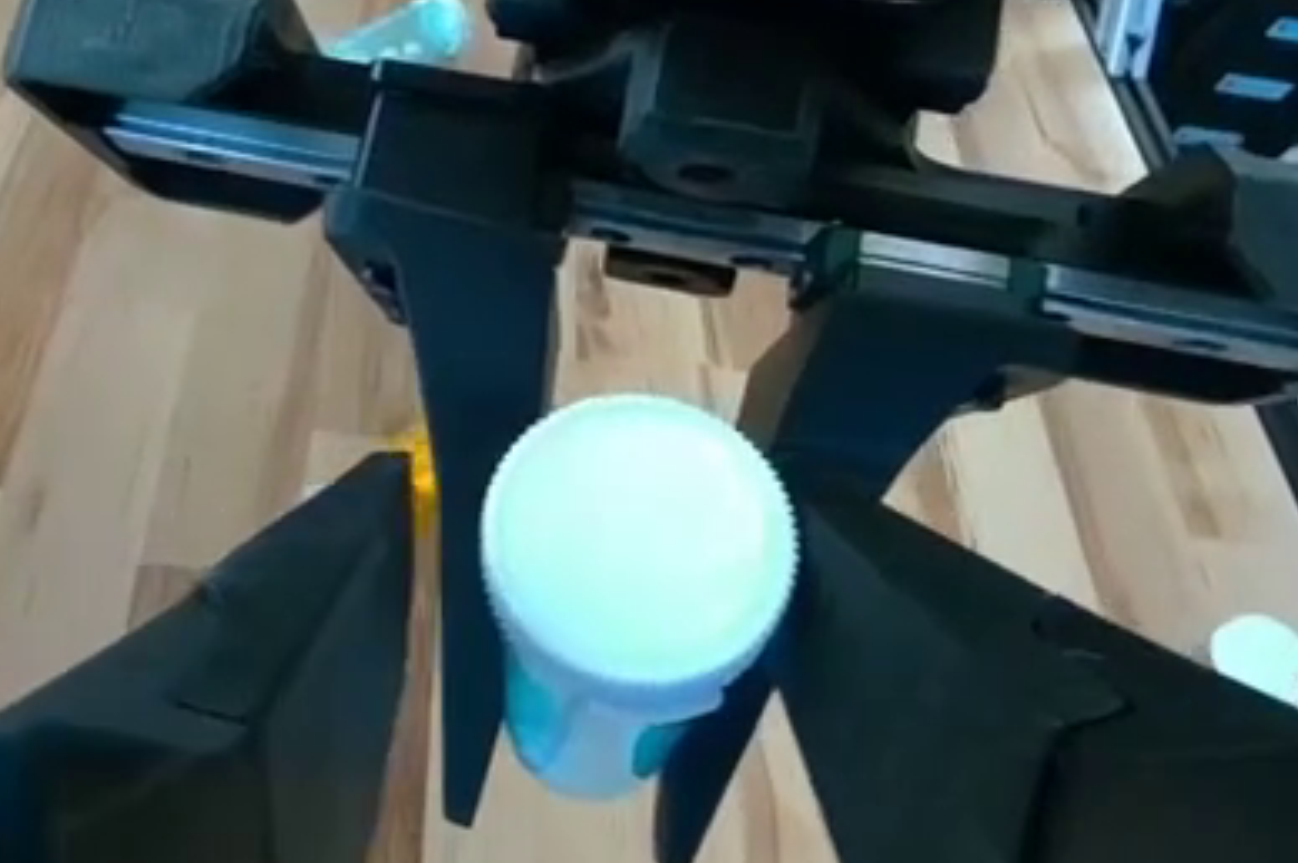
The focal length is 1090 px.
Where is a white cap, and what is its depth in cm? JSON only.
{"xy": [640, 546], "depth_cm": 9.5}
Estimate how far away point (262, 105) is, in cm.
15.0
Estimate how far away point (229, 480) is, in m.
0.337
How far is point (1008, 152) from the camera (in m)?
0.490
